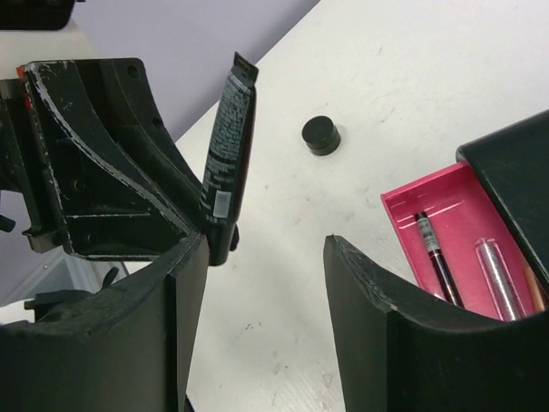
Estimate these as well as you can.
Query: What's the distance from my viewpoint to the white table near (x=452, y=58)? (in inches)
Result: 20.6 in
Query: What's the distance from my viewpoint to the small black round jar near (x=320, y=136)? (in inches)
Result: 20.5 in
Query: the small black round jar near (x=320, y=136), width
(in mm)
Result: 45 mm
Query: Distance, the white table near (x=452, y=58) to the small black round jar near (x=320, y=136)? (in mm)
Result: 206 mm
